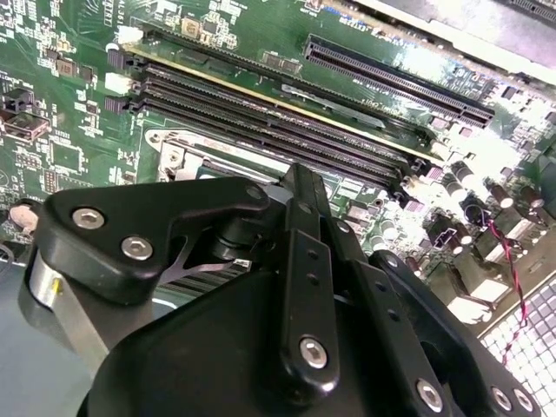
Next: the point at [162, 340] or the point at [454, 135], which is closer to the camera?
The point at [162, 340]

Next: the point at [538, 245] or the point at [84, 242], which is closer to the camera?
The point at [84, 242]

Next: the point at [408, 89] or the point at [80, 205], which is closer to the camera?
The point at [80, 205]

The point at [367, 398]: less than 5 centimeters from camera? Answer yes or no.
No

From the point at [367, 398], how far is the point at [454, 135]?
14.4 centimeters

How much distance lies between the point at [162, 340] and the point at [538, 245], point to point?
20.3 centimeters

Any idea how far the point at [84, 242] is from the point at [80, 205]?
1.2 centimeters

